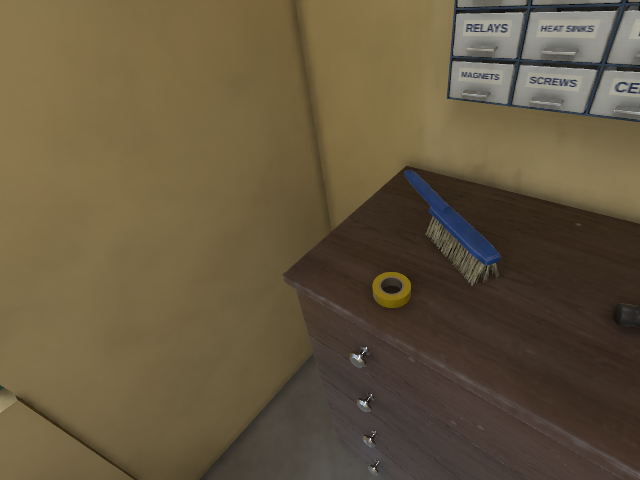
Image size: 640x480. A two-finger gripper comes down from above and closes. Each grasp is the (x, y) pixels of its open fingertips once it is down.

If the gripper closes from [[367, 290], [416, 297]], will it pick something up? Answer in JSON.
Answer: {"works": true}

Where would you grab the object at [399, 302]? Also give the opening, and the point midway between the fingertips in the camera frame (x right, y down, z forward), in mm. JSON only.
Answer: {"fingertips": [[366, 291], [417, 291]], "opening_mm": 83, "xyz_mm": [119, 86, 597]}

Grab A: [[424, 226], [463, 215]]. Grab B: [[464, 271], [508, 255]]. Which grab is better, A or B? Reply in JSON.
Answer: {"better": "A", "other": "off_balance"}

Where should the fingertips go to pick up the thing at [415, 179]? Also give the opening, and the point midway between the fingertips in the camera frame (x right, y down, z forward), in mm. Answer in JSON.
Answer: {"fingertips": [[427, 231], [465, 217]], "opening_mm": 81, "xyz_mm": [231, -29, 655]}

